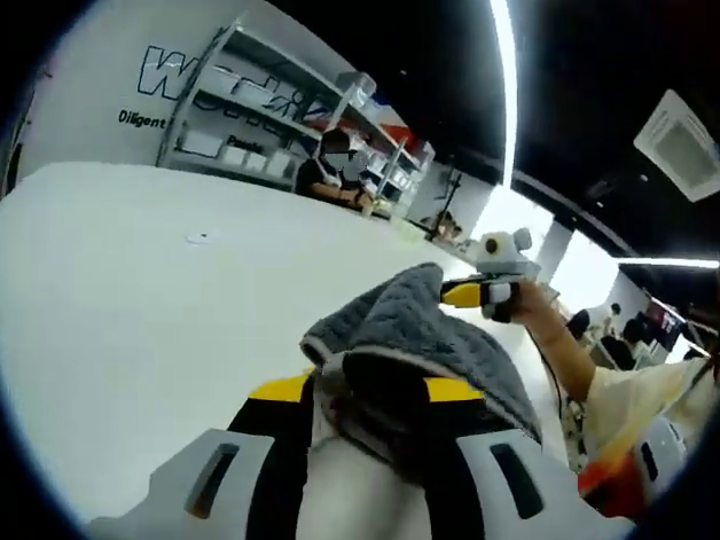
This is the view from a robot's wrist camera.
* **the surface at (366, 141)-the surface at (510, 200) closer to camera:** the surface at (366, 141)
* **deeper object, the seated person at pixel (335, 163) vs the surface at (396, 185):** the surface at (396, 185)
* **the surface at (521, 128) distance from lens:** 2.68 meters
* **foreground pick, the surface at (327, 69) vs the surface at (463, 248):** the surface at (327, 69)
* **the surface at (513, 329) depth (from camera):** 0.59 meters
